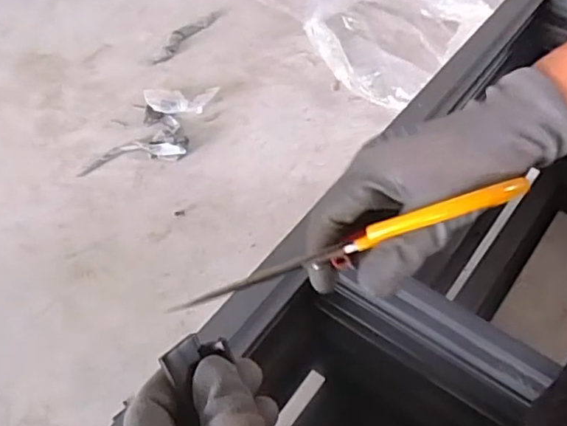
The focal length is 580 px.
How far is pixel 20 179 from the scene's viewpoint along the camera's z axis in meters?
1.063

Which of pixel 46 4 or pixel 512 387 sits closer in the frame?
pixel 512 387

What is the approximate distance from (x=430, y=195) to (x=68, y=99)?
1.098m

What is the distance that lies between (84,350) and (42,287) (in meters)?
0.139

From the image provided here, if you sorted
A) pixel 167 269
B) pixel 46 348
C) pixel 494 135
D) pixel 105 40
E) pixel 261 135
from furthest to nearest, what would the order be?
pixel 105 40 > pixel 261 135 > pixel 167 269 > pixel 46 348 > pixel 494 135

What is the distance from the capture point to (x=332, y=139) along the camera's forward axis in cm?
118.5

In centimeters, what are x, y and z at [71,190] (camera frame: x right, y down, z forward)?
(-38.8, -4.1, 105.7)

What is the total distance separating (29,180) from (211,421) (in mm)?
947

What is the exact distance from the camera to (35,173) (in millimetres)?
1080

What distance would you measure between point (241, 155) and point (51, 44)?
1.871 feet

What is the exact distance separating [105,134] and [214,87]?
0.833 feet

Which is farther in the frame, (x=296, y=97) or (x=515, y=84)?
(x=296, y=97)

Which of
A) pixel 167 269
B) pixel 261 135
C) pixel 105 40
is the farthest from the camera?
pixel 105 40

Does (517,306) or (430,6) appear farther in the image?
(430,6)

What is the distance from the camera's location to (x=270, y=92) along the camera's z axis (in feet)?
4.184

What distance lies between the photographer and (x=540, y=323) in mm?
913

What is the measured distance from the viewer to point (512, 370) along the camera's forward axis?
45.3 cm

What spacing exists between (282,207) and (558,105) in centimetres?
75.3

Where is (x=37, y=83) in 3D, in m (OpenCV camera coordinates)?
(-0.528, -0.275, 1.253)

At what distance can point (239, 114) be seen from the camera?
1230 millimetres

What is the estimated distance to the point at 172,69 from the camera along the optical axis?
1293mm

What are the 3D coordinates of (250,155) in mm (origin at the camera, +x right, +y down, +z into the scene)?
(-66, -112, 1154)

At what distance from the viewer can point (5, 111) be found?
118.8 cm
